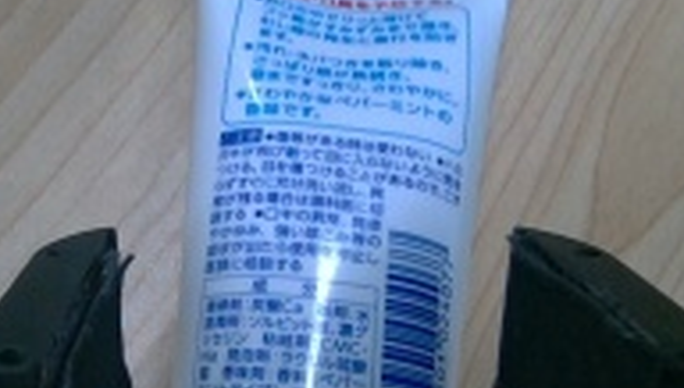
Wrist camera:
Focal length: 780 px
**Question:** Which has the lower depth value, point x=625, y=94 or point x=322, y=133?
**Answer:** point x=322, y=133

**Question:** Is point x=354, y=48 farther from the camera than point x=571, y=282, or is it the other way around?
**Answer:** point x=354, y=48

**Question:** Tell me the distance from the viewpoint to point x=290, y=40.
**Answer:** 13.5 centimeters

**Question:** Point x=553, y=332 vs point x=454, y=37: is the first one farther from the camera? (yes/no)
**Answer:** no

**Question:** Work out how far point x=625, y=94 is from point x=354, y=48.
**Answer:** 5.8 centimeters

